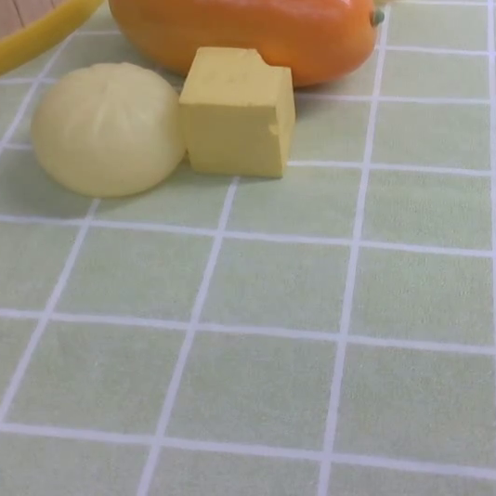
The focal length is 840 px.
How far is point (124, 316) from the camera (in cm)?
26.4
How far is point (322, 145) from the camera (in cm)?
31.8
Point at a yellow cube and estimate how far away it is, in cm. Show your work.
Position in the image: (236, 93)
Edge pixels: (233, 175), (241, 49)
Apparent size = √((241 − 233)² + (175 − 49)²) = 126 px
Real size ≈ 4.6 cm
Depth = focal length × real size / apparent size = 840 × 4.6 / 126 = 30.7 cm
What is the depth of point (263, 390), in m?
0.241
